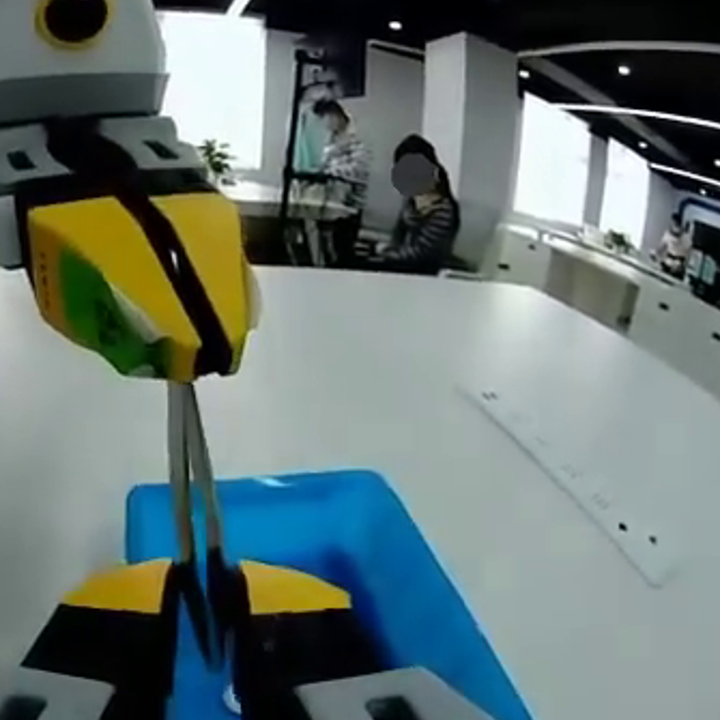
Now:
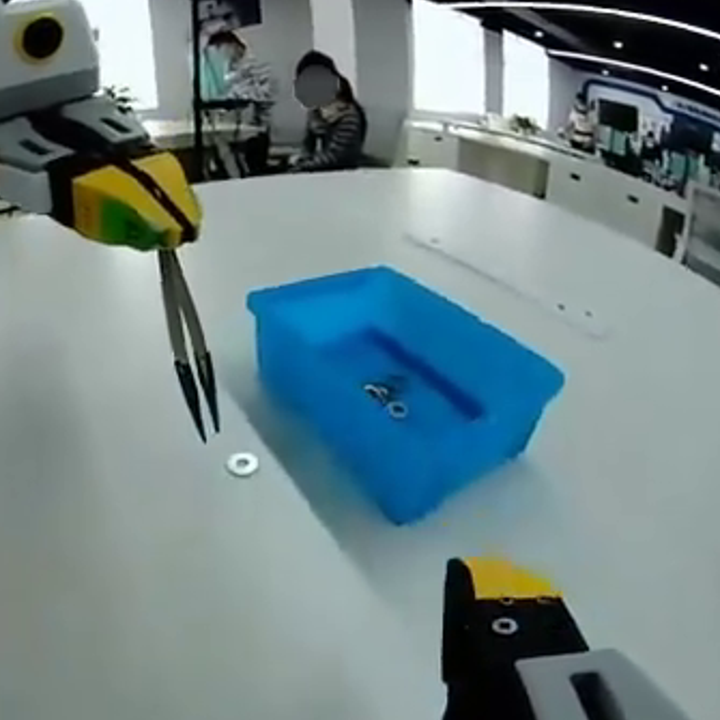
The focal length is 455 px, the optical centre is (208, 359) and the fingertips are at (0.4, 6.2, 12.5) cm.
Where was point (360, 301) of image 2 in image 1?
[330, 513]
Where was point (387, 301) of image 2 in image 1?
[366, 522]
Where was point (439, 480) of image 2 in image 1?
out of view
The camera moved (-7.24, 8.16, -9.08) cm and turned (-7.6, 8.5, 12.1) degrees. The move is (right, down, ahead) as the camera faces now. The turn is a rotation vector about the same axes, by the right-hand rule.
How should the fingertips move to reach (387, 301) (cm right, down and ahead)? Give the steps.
Match in image 1: (366, 522)
Lens distortion: too large to triangulate
Depth ≈ 31.6 cm
Right of the camera ≈ 13.3 cm
Down from the camera ≈ -4.2 cm
Offset = (right, down, depth) - fingertips = (13.3, -4.2, 31.6) - (0.4, 6.2, 12.5) = (12.9, -10.4, 19.1) cm
Between the fingers? no
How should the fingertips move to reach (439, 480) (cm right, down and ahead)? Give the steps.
Match in image 1: out of view, so can't triangulate
Depth ≈ 17.4 cm
Right of the camera ≈ 10.0 cm
Down from the camera ≈ 5.2 cm
Offset = (right, down, depth) - fingertips = (10.0, 5.2, 17.4) - (0.4, 6.2, 12.5) = (9.6, -1.0, 4.9) cm
Between the fingers? no
